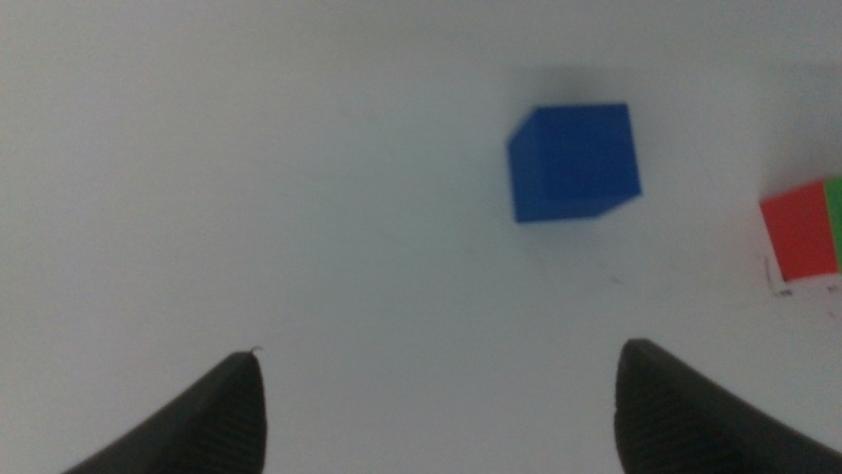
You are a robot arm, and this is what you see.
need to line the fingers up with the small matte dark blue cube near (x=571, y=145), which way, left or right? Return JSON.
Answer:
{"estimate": "right"}
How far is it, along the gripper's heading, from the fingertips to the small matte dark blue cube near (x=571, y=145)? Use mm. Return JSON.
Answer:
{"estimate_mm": 203}
